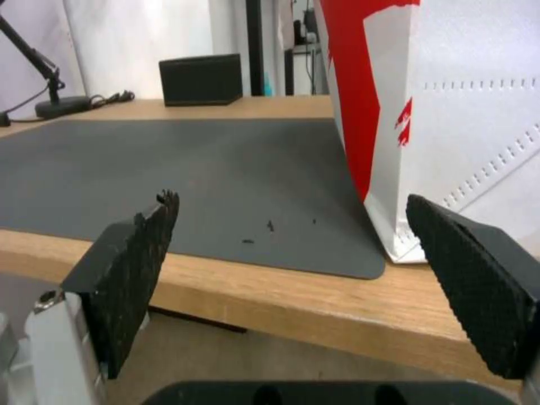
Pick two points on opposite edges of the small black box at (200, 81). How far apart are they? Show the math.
Physical size ≈ 22.8 cm
Endpoints: (162, 84), (241, 78)
Apparent size = sqrt((241 - 162)^2 + (84 - 78)^2) = 79 px
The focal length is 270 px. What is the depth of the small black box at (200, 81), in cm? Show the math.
Distance from the camera = focal length * physical size / apparent size = 270 * 22.8 / 79 = 77.9 cm
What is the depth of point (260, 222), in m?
0.299
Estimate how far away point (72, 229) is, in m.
0.312
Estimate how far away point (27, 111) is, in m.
1.048
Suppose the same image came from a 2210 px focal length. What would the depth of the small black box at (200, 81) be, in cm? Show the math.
Distance from the camera = focal length * physical size / apparent size = 2210 * 22.8 / 79 = 637.8 cm
